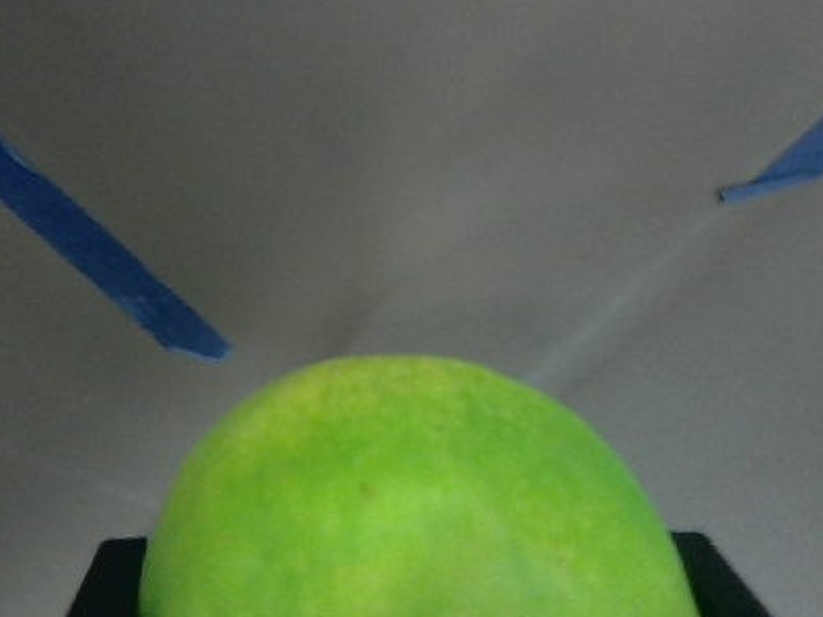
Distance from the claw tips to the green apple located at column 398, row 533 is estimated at 0.028 m.
